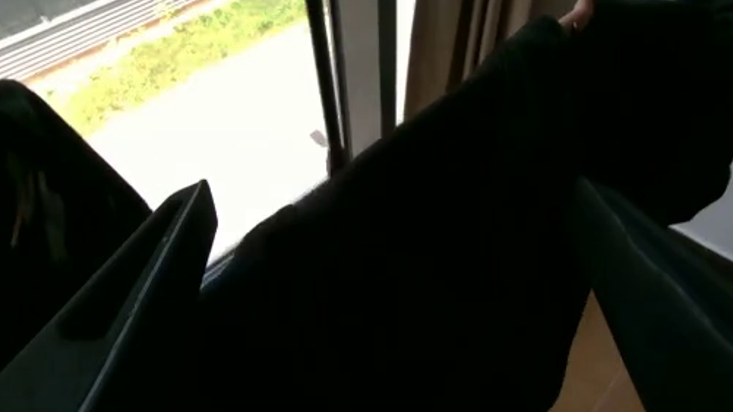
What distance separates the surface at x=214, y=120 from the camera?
~55.6 in.
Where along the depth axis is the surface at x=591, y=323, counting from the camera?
~53.9 in.
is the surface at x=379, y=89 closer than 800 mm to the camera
No.
